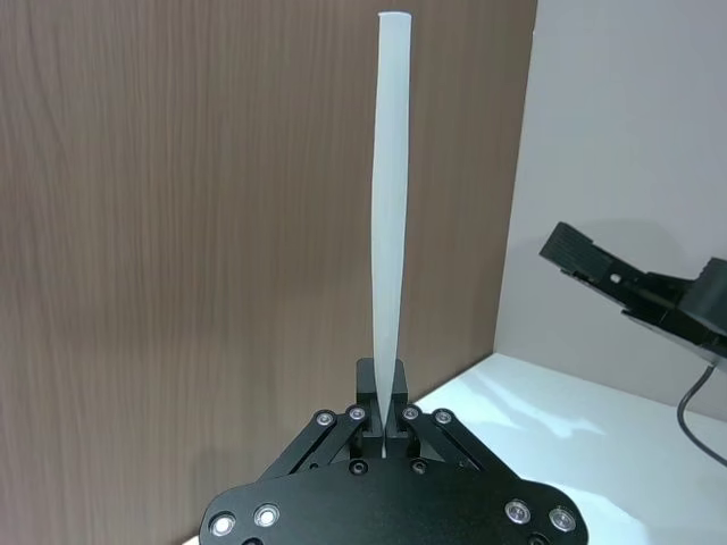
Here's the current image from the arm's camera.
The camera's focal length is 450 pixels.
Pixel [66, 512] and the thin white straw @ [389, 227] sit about 29.5 centimetres from each other.
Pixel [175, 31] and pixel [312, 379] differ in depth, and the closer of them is pixel [175, 31].
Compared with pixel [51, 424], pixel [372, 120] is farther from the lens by 16.6 centimetres.
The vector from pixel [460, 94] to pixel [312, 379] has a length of 37.7 centimetres.
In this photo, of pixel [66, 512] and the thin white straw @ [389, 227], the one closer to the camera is the thin white straw @ [389, 227].
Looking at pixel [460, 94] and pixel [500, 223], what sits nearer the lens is pixel [460, 94].
